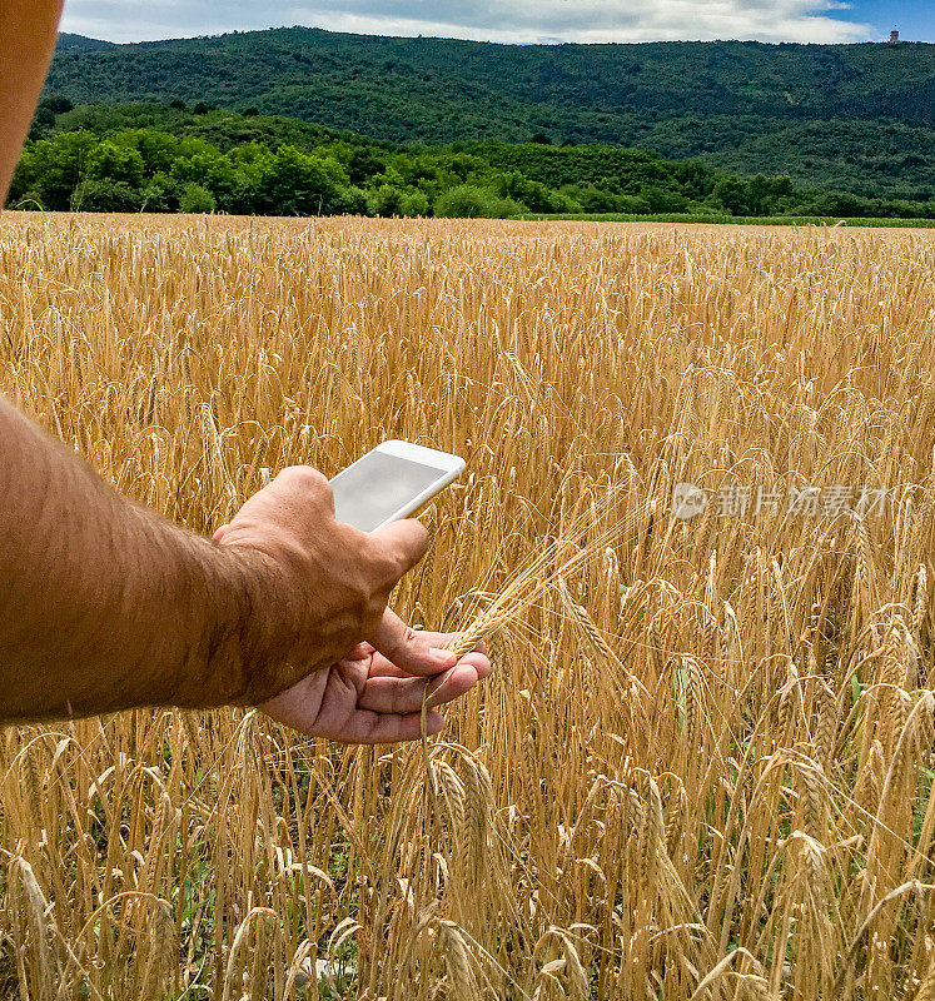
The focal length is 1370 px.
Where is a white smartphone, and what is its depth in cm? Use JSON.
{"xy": [391, 483], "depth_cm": 80.3}
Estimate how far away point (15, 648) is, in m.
0.575
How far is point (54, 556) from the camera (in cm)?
57.3
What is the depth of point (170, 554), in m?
0.628
